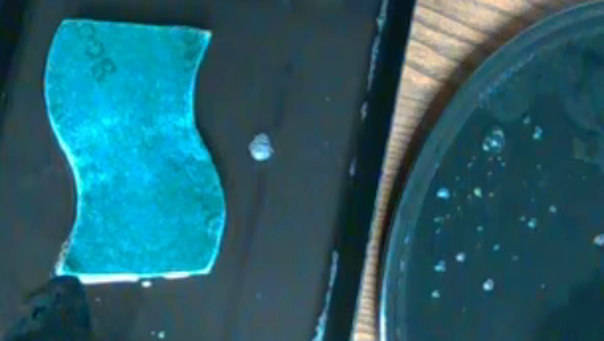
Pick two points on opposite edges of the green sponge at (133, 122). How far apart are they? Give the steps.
True span ≈ 11.5 cm
Edge pixels: (127, 22), (143, 276)
Span in the image = sqrt((143 - 127)^2 + (276 - 22)^2) = 255 px
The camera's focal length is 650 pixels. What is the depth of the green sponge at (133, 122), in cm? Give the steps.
Distance from the camera = focal length * true span / span in the image = 650 * 11.5 / 255 = 29.3 cm
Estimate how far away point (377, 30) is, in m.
0.359
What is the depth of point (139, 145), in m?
0.294
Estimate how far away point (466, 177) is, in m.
0.366
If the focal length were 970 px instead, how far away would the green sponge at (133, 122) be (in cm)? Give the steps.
Distance from the camera = focal length * true span / span in the image = 970 * 11.5 / 255 = 43.7 cm
